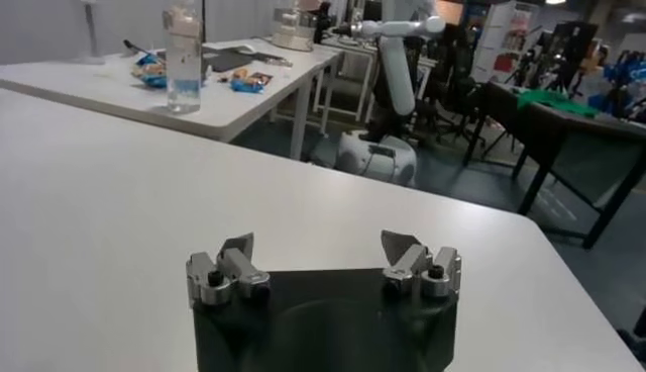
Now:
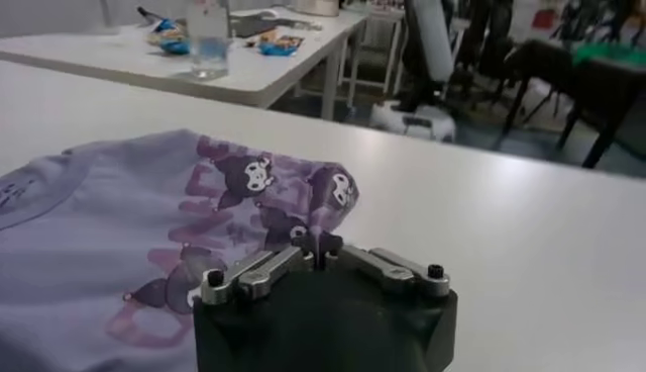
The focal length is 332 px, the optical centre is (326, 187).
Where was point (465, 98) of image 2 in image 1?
[432, 130]
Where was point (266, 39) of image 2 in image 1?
[238, 76]
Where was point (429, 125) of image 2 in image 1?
[392, 156]
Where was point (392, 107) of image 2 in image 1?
[359, 136]
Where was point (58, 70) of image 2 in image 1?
[49, 98]
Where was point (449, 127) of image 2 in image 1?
[411, 158]
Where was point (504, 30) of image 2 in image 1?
[465, 72]
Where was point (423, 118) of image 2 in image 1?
[387, 148]
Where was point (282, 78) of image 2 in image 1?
[246, 114]
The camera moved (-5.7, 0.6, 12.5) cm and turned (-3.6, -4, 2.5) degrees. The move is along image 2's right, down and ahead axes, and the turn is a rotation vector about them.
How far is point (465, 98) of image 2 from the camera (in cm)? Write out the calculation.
Match in image 1: (432, 130)
Lens distortion: small
Corrected for the turn = (432, 130) rotated by (3.6, 4, -2.5) degrees = (457, 101)
Parallax in x = 457 - 465 = -8 px, too small to triangulate
Depth ~ 347.7 cm
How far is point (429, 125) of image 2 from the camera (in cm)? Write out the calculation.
Match in image 1: (392, 156)
Lens distortion: small
Corrected for the turn = (392, 156) rotated by (3.6, 4, -2.5) degrees = (415, 131)
Parallax in x = 415 - 429 = -14 px
Pixels from centre = 415 - 326 = 89 px
Depth = (focal length * move right - pixels from centre * move ahead) / parallax = (332 * (-5.7) - 89 * 12.5) / (-14) = (-1892.4 - 1112.5) / (-14) = -3004.9 / (-14) = 214.6 cm
